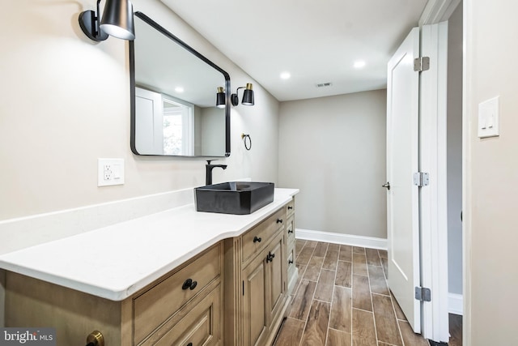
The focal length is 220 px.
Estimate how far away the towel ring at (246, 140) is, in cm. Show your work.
Opposite edges: (243, 133), (249, 150)
True span ≈ 19.8 cm
Span in pixels = √((249 − 243)² + (150 − 133)²) = 18 px
Depth = focal length × true span / span in pixels = 220 × 19.8 / 18 = 242.0 cm
